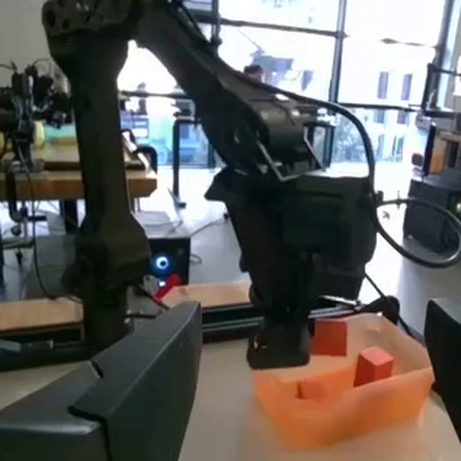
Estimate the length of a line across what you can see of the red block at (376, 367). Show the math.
Physical size: about 3.9 cm
Endpoints: (356, 365), (392, 369)
Size in pixels = sqrt((392 - 356)^2 + (369 - 365)^2) = 36 px
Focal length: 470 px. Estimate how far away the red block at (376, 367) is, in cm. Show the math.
Depth = focal length * physical size / size in pixels = 470 * 3.9 / 36 = 50.9 cm
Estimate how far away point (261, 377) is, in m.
0.494
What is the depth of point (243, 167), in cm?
38.1
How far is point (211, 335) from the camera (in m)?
0.627
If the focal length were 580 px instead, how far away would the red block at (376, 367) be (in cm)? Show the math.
Depth = focal length * physical size / size in pixels = 580 * 3.9 / 36 = 62.8 cm
